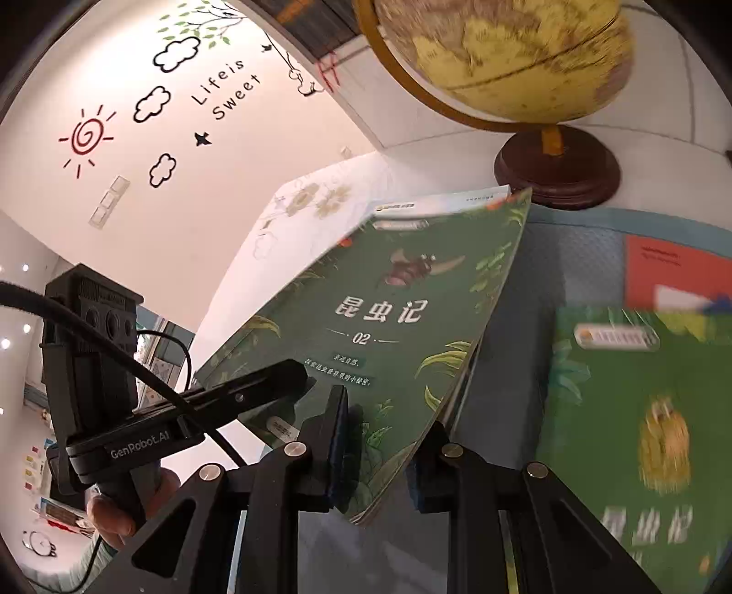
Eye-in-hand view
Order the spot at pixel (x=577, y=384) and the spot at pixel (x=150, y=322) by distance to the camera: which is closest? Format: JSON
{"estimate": "spot at pixel (x=577, y=384)"}
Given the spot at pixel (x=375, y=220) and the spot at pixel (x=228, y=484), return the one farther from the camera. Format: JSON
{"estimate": "spot at pixel (x=375, y=220)"}
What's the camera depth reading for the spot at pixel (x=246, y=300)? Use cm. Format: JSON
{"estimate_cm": 41.9}
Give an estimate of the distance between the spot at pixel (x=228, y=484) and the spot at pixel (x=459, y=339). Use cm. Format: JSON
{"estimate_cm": 9.8}
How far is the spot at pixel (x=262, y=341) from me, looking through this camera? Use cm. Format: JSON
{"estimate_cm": 17.2}
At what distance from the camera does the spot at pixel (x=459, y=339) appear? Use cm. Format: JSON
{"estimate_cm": 11.1}
